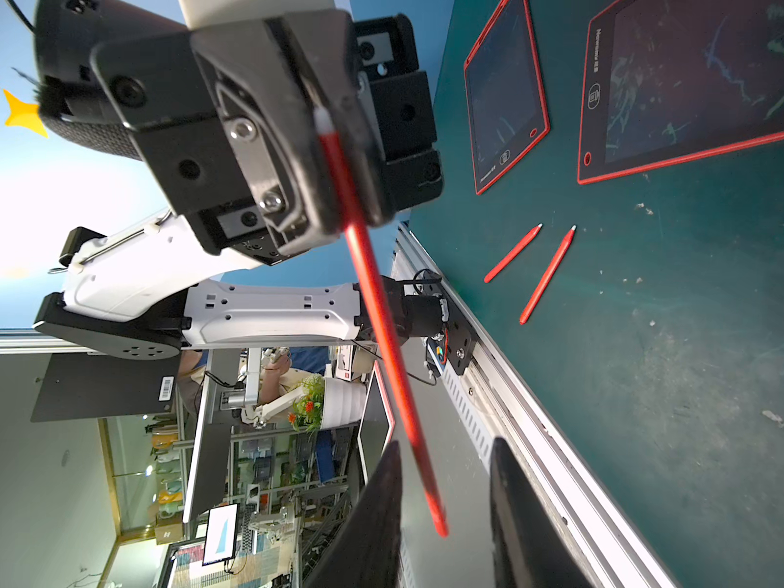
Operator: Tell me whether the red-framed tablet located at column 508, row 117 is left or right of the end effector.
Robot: right
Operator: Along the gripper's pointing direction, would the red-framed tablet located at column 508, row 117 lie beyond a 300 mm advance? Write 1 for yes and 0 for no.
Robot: 1
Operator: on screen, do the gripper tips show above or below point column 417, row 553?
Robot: above
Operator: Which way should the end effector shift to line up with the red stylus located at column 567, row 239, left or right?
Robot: right
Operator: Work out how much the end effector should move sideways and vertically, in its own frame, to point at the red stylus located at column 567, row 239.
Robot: 117 mm right, then 21 mm down
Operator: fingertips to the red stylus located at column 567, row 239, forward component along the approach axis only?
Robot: roughly 236 mm
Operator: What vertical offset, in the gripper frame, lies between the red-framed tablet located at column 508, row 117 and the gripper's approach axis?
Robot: 72 mm up
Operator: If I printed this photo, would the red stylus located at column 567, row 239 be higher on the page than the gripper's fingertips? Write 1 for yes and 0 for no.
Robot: 1
